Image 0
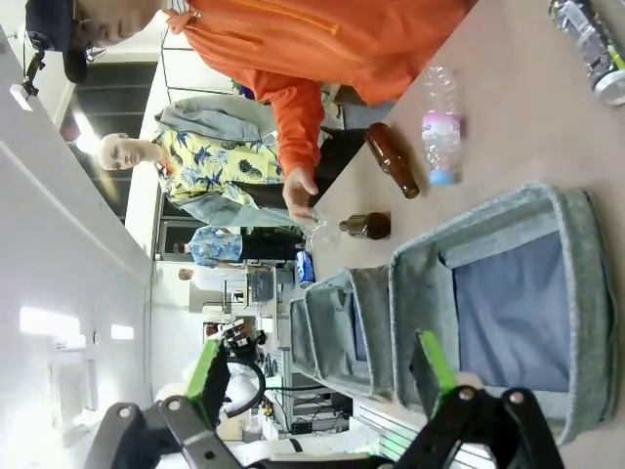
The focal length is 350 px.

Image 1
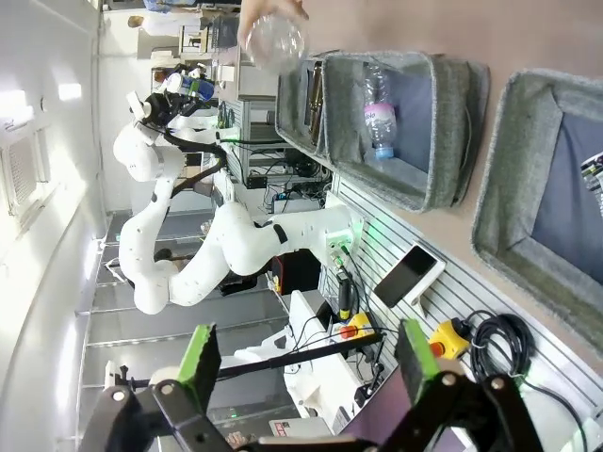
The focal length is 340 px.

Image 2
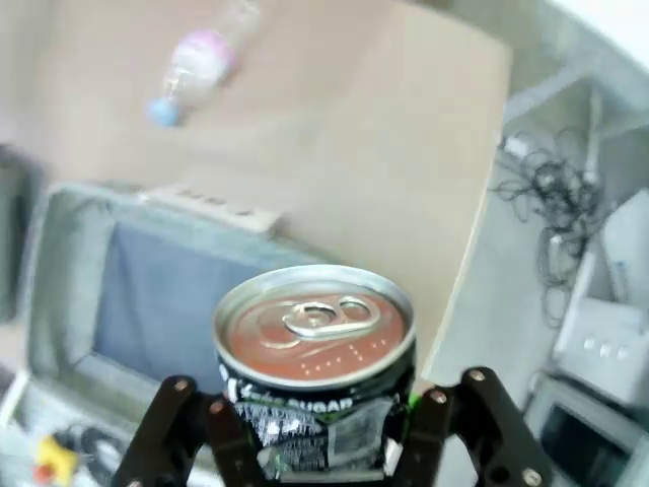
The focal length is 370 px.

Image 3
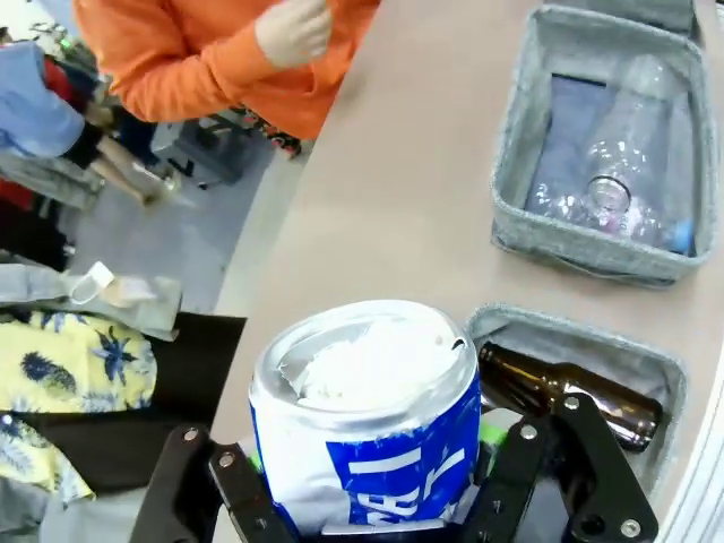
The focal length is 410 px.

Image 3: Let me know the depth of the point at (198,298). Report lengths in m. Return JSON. {"estimate_m": 1.901}
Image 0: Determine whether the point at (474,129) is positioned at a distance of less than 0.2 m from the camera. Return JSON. {"estimate": false}
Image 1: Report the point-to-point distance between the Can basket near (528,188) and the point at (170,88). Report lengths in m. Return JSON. {"estimate_m": 0.780}
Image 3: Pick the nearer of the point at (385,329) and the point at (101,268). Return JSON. {"estimate": "point at (385,329)"}
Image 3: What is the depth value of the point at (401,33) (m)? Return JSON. {"estimate_m": 0.587}
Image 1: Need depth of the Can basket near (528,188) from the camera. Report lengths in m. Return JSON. {"estimate_m": 0.348}
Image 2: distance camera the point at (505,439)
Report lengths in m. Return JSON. {"estimate_m": 0.081}
